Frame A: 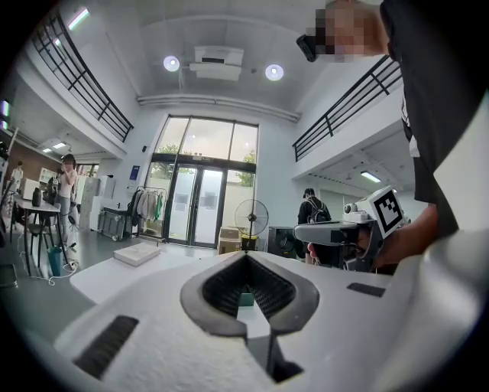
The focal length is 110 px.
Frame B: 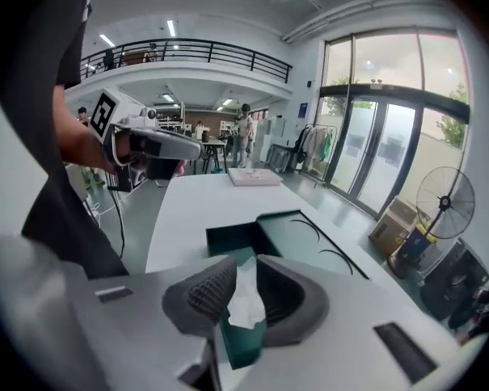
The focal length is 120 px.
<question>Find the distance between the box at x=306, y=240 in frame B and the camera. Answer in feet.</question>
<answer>0.8</answer>
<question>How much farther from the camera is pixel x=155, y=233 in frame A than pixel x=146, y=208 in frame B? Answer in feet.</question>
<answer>5.1</answer>
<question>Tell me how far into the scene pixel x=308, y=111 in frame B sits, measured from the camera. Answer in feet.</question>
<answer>9.3</answer>
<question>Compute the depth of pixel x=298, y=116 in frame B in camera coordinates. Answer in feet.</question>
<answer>10.6</answer>
